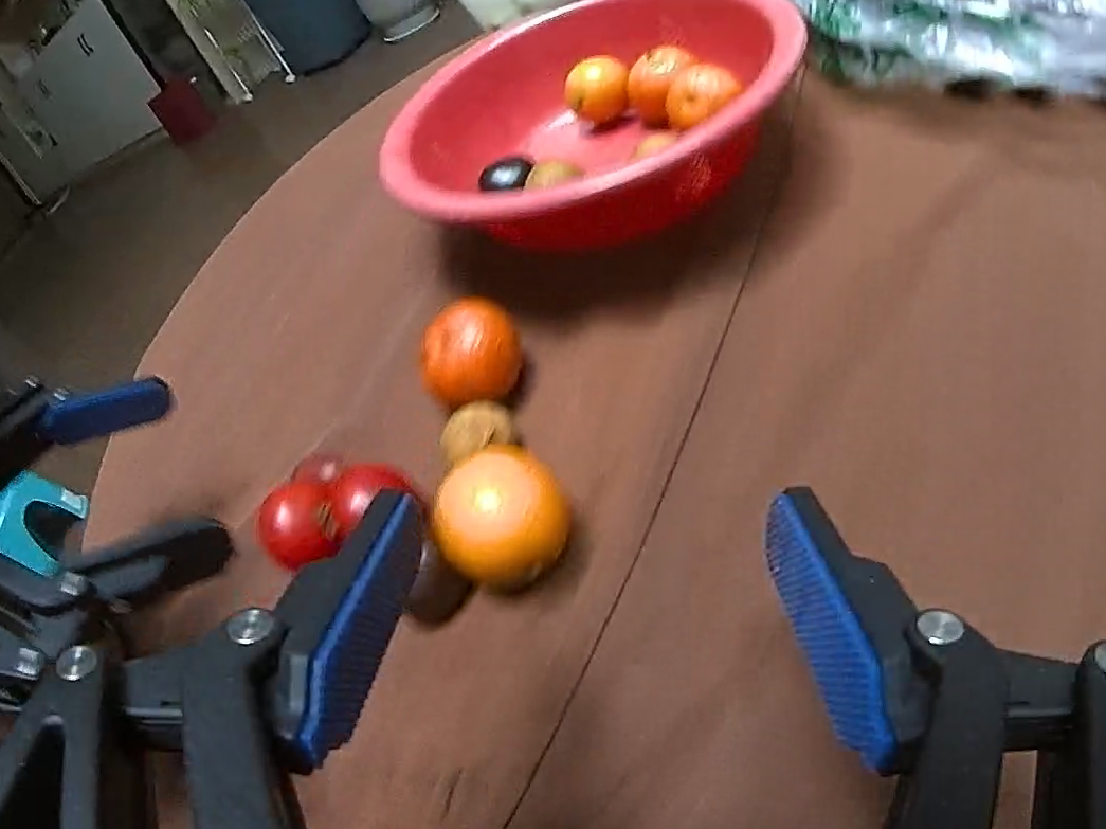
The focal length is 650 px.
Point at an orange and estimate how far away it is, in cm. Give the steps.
Position in the image: (504, 512)
Opposite edges: (462, 462), (538, 575)
Size in the image = sqrt((538 - 462)**2 + (575 - 462)**2) = 136 px
Physical size ~ 3.7 cm
Depth = focal length * physical size / size in the image = 650 * 3.7 / 136 = 17.7 cm
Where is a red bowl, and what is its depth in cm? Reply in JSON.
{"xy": [497, 102], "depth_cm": 32.5}
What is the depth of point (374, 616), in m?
0.080
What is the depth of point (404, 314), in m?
0.284
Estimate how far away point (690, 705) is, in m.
0.142
